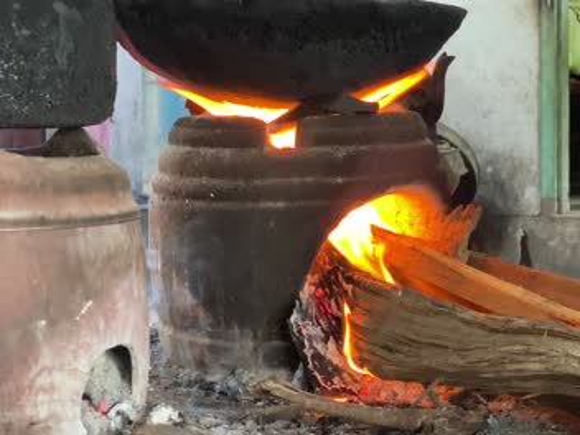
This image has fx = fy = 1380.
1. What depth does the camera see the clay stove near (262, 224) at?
approximately 141.9 centimeters
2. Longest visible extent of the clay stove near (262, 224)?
approximately 33.2 centimeters
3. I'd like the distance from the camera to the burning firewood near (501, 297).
approximately 135.6 centimeters
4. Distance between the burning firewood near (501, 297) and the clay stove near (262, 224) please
approximately 25.8 centimeters
